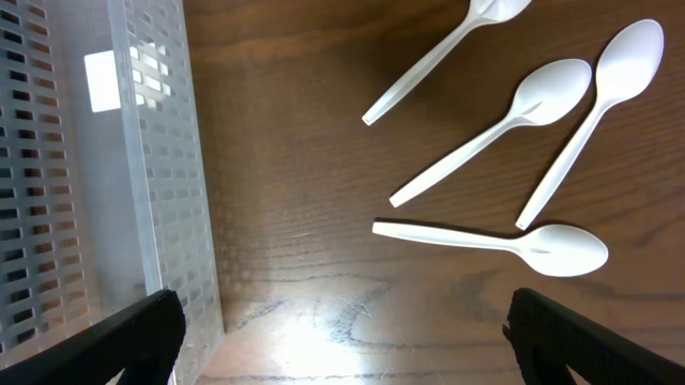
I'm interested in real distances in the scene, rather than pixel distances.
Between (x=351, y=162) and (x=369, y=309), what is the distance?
112 millimetres

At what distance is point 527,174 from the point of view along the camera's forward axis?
0.248 m

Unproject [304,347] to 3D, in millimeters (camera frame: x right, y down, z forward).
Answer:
(-27, 121, 269)

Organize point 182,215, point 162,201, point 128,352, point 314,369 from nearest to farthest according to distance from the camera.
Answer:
point 128,352, point 162,201, point 182,215, point 314,369

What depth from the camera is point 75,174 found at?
27.1 centimetres

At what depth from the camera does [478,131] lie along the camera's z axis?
249mm

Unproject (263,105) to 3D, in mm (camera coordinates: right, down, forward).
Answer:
(-57, -64, 261)

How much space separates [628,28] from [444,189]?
0.166m

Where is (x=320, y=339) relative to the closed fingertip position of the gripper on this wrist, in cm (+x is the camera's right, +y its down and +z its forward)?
(-1.4, 8.0, 17.3)

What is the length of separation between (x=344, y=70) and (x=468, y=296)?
0.191 meters

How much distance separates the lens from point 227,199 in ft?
0.877

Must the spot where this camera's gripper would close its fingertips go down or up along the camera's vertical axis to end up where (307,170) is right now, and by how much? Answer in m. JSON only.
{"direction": "up", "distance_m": 0.050}

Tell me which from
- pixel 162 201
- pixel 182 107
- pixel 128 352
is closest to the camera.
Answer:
pixel 128 352

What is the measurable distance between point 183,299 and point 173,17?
7.70 inches

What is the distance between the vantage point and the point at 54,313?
0.244 m

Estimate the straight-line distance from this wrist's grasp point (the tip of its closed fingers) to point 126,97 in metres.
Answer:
0.161

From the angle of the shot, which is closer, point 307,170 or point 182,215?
point 182,215

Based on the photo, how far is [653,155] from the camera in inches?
9.45

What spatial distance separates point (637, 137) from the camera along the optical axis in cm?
24.0

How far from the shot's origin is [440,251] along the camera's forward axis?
0.840 feet

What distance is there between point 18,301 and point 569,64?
0.400m

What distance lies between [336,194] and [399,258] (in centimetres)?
6.7

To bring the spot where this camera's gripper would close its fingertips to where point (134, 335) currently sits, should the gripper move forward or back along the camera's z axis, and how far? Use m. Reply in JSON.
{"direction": "back", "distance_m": 0.020}

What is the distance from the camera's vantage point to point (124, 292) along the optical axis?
0.278 m

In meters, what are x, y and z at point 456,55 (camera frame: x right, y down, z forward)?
(0.084, -0.097, 0.248)

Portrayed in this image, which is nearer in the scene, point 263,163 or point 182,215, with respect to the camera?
point 182,215
